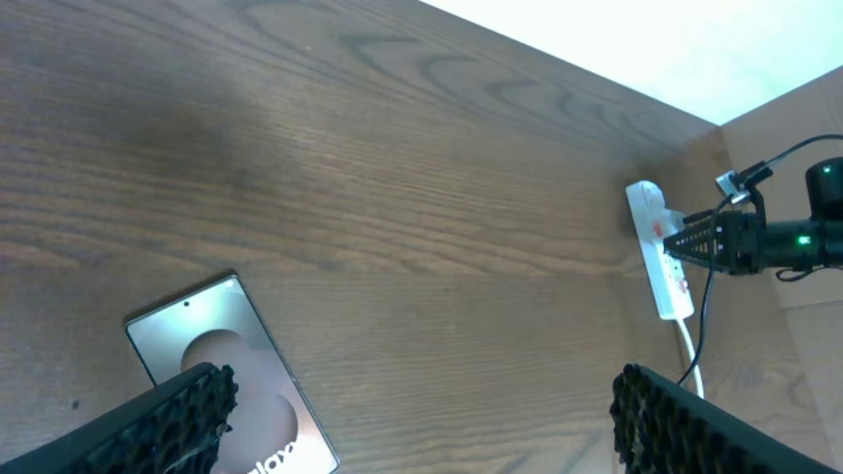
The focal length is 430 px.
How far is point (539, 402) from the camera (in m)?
0.442
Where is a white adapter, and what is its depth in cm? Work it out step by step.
Location: (656, 219)
Edges: (648, 182), (684, 318)
Size in pixels = sqrt((684 - 648)**2 + (318 - 182)**2) = 141 px
Actual size ~ 20.3 cm
Distance from the camera = focal length * actual size / size in pixels = 430 * 20.3 / 141 = 61.9 cm
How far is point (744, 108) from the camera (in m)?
0.900
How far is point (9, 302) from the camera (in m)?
0.252
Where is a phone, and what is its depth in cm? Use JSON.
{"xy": [203, 328], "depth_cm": 29.3}
